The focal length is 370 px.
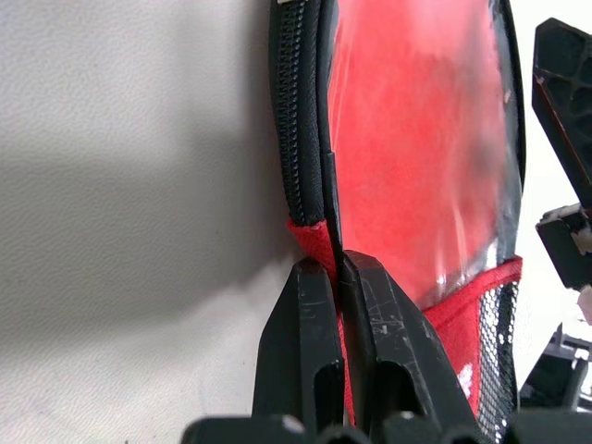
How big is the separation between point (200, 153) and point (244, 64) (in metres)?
0.027

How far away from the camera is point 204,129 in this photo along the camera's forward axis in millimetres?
90

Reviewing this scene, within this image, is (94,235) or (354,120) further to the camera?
(354,120)

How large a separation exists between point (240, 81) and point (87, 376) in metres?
0.081

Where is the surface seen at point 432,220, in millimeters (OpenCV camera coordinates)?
(55, -1, 146)

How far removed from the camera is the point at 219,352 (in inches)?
4.20

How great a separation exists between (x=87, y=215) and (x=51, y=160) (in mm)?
13

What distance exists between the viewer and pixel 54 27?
0.218ft

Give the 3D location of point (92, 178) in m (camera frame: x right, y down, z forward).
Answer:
(-0.042, -0.009, 0.075)

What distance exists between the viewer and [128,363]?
89 millimetres

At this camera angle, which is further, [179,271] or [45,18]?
[179,271]

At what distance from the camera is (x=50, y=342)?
77 mm

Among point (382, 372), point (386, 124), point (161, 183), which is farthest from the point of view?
point (386, 124)

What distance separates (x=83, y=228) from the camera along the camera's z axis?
0.076 metres

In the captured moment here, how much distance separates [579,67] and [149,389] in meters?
0.169

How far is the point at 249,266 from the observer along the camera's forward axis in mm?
107

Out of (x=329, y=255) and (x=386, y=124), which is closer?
(x=329, y=255)

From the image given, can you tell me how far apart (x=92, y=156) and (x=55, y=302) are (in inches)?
1.24

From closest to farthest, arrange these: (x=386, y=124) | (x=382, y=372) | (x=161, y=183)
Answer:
1. (x=382, y=372)
2. (x=161, y=183)
3. (x=386, y=124)

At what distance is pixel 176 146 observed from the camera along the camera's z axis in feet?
0.281

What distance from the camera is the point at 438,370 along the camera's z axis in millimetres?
61

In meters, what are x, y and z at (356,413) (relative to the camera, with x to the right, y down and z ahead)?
(0.012, 0.037, 0.069)

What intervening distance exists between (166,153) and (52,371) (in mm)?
54
